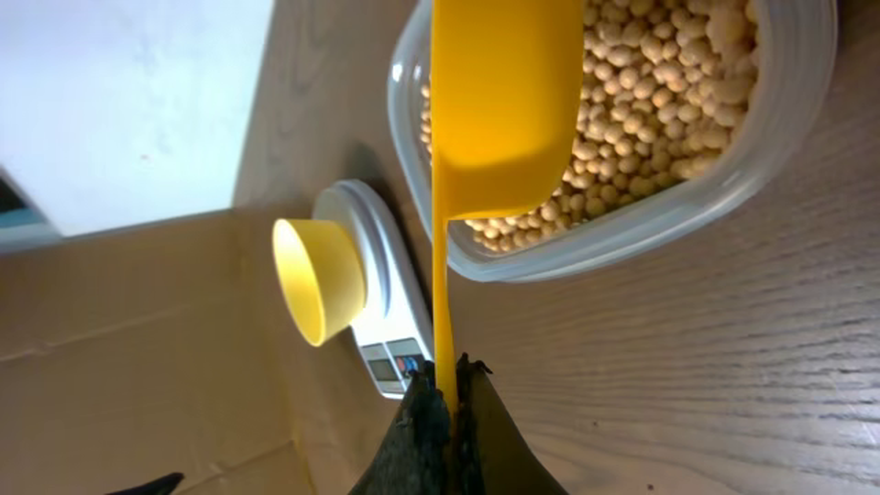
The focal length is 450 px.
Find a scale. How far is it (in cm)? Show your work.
Pixel: (392, 327)
Endpoints: (341, 182), (408, 373)
Size in pixels = sqrt((408 - 341)^2 + (373 - 182)^2) = 202 px
Actual size: about 18.5 cm
Depth = focal length * actual size / size in pixels = 450 * 18.5 / 202 = 41.2 cm
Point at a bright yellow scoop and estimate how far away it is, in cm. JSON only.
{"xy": [505, 41], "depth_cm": 9.5}
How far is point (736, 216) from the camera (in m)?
0.169
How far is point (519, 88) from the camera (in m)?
0.098
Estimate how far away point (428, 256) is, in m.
0.367
